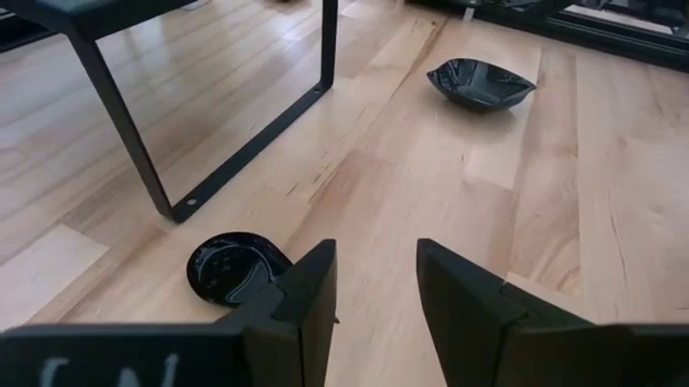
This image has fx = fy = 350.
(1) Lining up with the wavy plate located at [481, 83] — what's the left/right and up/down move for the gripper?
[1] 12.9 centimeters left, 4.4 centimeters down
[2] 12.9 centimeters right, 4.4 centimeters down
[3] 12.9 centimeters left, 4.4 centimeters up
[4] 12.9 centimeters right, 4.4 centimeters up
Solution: 4
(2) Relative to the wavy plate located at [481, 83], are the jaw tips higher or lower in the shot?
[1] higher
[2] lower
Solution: 2
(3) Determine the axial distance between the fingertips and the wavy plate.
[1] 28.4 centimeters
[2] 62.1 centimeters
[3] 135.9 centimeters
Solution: 1
